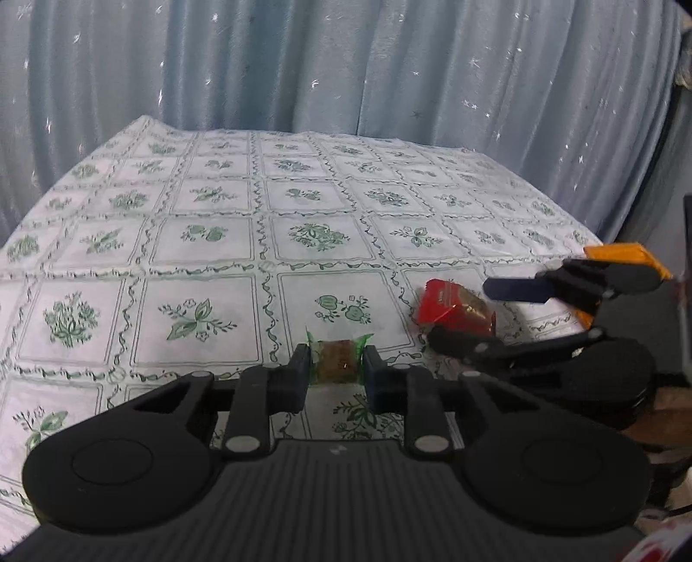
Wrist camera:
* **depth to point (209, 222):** 28.0 cm
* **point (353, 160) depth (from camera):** 46.1 cm
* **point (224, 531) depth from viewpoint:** 3.6 cm
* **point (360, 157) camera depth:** 48.8 cm
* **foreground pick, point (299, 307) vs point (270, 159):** Point (299, 307)
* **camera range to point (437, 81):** 61.0 cm
